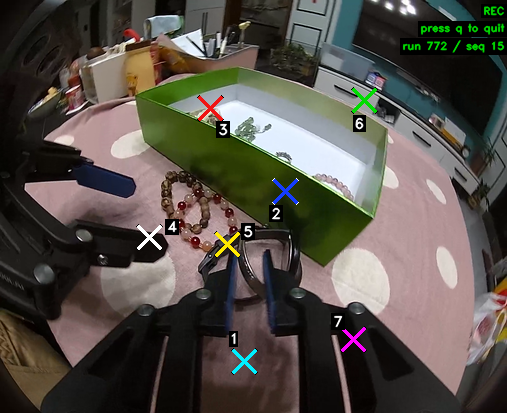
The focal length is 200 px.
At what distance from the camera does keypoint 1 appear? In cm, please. 10.3
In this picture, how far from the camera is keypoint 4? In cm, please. 8.7
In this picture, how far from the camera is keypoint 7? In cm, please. 5.1
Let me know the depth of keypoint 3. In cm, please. 30.3
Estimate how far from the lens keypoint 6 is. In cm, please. 131.5
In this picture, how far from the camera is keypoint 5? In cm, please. 13.9
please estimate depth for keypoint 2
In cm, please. 13.1
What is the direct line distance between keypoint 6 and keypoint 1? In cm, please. 188.4
